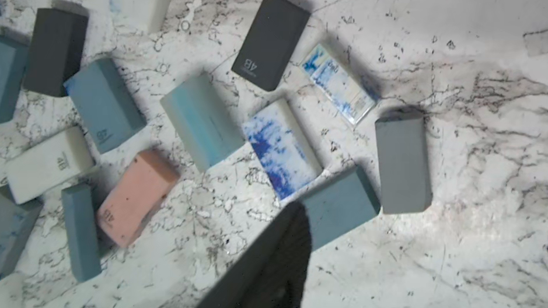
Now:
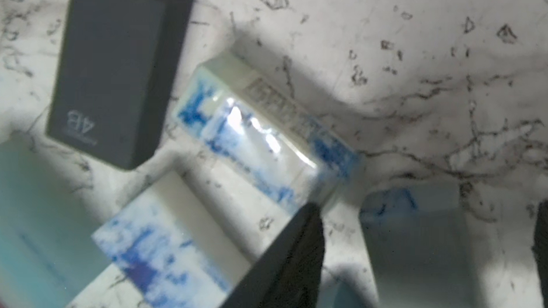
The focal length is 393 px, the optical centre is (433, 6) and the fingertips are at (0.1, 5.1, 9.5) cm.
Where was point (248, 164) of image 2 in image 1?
[331, 91]
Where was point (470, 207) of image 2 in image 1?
[427, 129]
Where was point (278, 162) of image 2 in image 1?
[346, 90]
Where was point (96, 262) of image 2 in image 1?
[236, 142]
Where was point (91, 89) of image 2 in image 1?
[260, 49]
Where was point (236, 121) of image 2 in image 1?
[330, 69]
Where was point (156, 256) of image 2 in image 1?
[272, 137]
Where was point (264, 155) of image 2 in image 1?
[340, 87]
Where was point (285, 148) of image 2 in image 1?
[351, 84]
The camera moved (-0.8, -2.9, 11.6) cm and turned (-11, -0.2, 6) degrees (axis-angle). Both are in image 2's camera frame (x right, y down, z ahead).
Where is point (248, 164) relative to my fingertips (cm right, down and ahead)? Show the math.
In image 1: (331, 91)
Lens distortion: small
With the camera's turn undone = (331, 91) rotated by (11, 0.2, -6) degrees = (340, 24)
Disparity in y = 24 - 164 = -140 px
Pixels from centre = 24 - 6 = 18 px
Depth = (focal length * move down - pixels from centre * move ahead) / disparity = (393 * (-2.9) - 18 * 11.6) / (-140) = (-1139.7 - 208.8) / (-140) = -1348.5 / (-140) = 9.6 cm
Right of the camera: about -4.5 cm
Down from the camera: about 3.6 cm
From the fingertips = (right, down, depth) - fingertips = (-4.5, 3.6, 9.6) - (0.1, 5.1, 9.5) = (-4.6, -1.5, 0.1) cm
Between the fingers? maybe
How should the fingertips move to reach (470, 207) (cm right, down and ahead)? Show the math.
In image 1: (427, 129)
Lens distortion: small
With the camera's turn undone = (427, 129) rotated by (11, 0.2, -6) degrees = (437, 50)
Disparity in y = 50 - 207 = -157 px
Pixels from centre = 50 - 6 = 44 px
Depth = (focal length * move down - pixels from centre * move ahead) / disparity = (393 * (-2.9) - 44 * 11.6) / (-157) = (-1139.7 - 510.4) / (-157) = -1650.1 / (-157) = 10.5 cm
Right of the camera: about 1.0 cm
Down from the camera: about 5.0 cm
From the fingertips = (right, down, depth) - fingertips = (1.0, 5.0, 10.5) - (0.1, 5.1, 9.5) = (0.9, -0.1, 1.0) cm
Between the fingers? maybe
